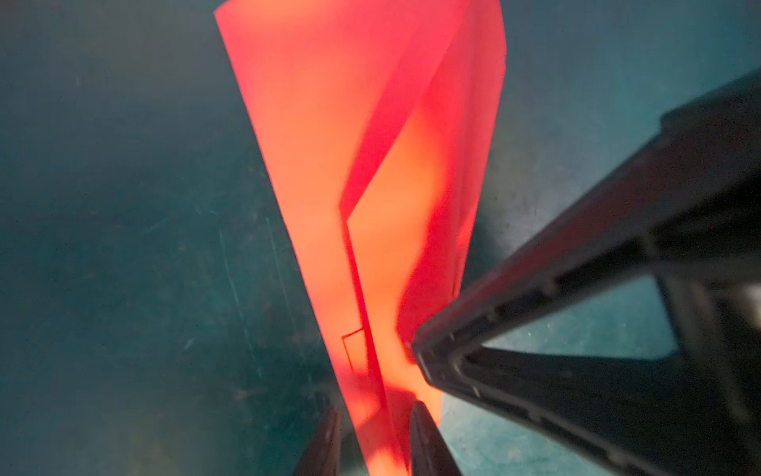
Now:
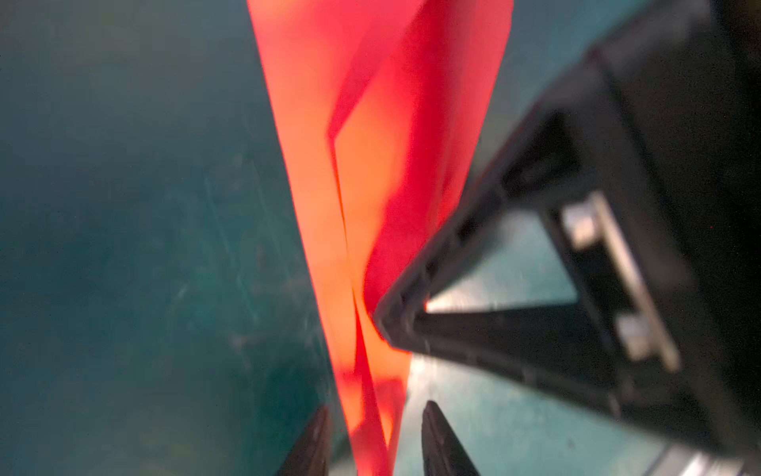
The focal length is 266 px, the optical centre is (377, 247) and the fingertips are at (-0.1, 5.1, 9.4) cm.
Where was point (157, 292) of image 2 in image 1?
[162, 343]
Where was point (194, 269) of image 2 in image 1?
[202, 322]
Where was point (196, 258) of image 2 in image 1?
[205, 311]
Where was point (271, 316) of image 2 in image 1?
[275, 370]
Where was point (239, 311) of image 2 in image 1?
[244, 365]
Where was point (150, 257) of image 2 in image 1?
[158, 307]
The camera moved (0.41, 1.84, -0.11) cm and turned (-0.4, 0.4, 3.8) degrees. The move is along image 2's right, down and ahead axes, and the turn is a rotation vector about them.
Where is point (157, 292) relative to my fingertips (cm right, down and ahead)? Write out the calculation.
Match in image 1: (162, 343)
Lens distortion: small
Corrected for the turn = (162, 343) rotated by (0.4, -0.4, -3.8) degrees = (166, 356)
Parallax in y = 356 - 292 = 64 px
Pixels from centre = 356 - 247 = 109 px
Depth = (focal length * move down - pixels from centre * move ahead) / parallax = (266 * 1.84 - 109 * (-0.11)) / 64 = (489.44 - (-11.99)) / 64 = 501.43 / 64 = 7.8 cm
Right of the camera = (x - centre x) * depth / focal length = (157 - 377) * 7.8 / 266 = -6.5 cm
Down from the camera = (y - centre y) * depth / focal length = (292 - 247) * 7.8 / 266 = 1.3 cm
From the fingertips = (right, down, depth) - fingertips = (-6.5, 1.3, 7.8) - (-0.1, 5.1, 9.4) = (-6.4, -3.8, -1.6) cm
Would the fingertips close on that exact spot? no
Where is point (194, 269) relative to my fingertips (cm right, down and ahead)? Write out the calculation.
Match in image 1: (202, 322)
Lens distortion: small
Corrected for the turn = (202, 322) rotated by (0.4, -0.4, -3.8) degrees = (205, 332)
Parallax in y = 332 - 269 = 63 px
Pixels from centre = 332 - 247 = 85 px
Depth = (focal length * move down - pixels from centre * move ahead) / parallax = (266 * 1.84 - 85 * (-0.11)) / 63 = (489.44 - (-9.35)) / 63 = 498.79 / 63 = 7.9 cm
Right of the camera = (x - centre x) * depth / focal length = (194 - 377) * 7.9 / 266 = -5.4 cm
Down from the camera = (y - centre y) * depth / focal length = (269 - 247) * 7.9 / 266 = 0.7 cm
From the fingertips = (right, down, depth) - fingertips = (-5.4, 0.7, 7.9) - (-0.1, 5.1, 9.4) = (-5.3, -4.4, -1.5) cm
Would the fingertips close on that exact spot? no
